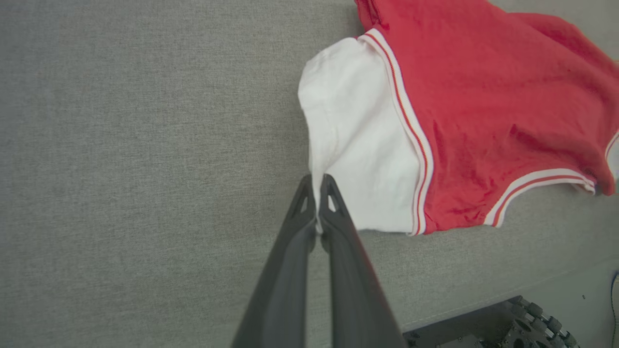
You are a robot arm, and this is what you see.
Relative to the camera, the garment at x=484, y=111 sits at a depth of 20.7 centimeters.
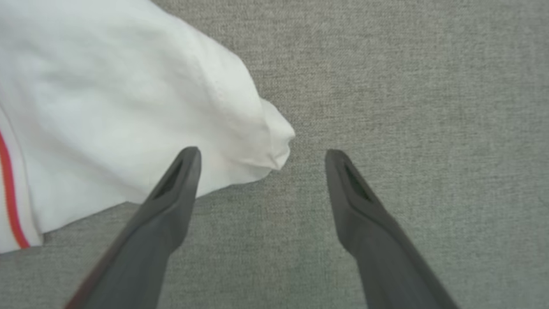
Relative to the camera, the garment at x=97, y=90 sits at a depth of 9.9 centimeters.
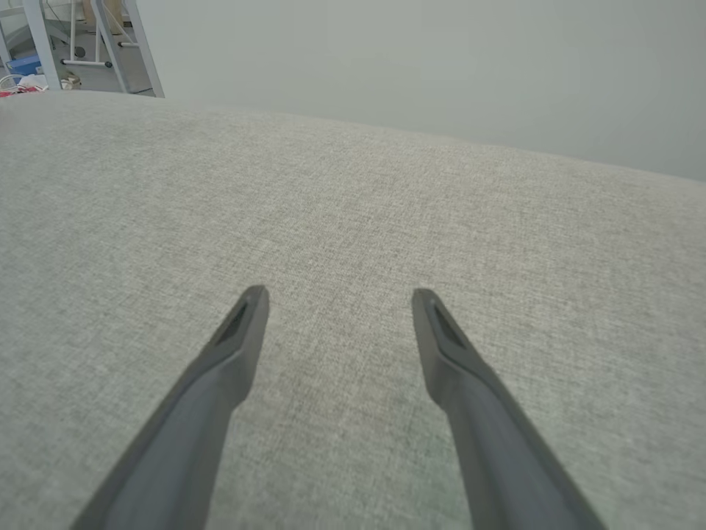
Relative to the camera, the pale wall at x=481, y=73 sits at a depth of 43.6 centimeters.
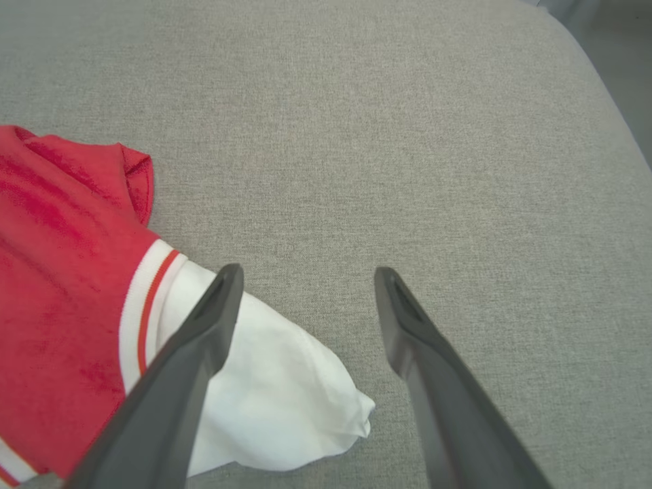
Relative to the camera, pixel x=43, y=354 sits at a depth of 14.6 centimeters.
